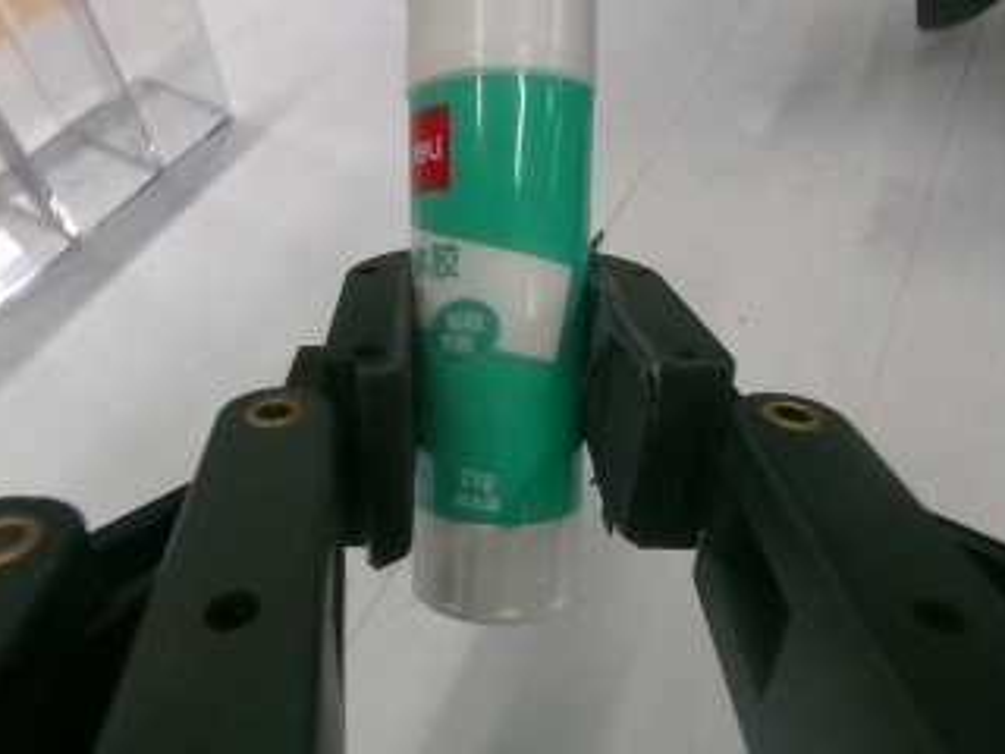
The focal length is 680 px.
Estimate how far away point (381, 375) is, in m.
0.079
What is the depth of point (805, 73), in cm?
28.1
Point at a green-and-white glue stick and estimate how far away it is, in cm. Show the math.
Position in the image: (500, 64)
Edges: (419, 311), (582, 311)
Span in pixels = 582 - 419 = 163 px
True span ≈ 2.2 cm
Depth = focal length * true span / span in pixels = 680 * 2.2 / 163 = 9.2 cm
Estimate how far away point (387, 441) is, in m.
0.080
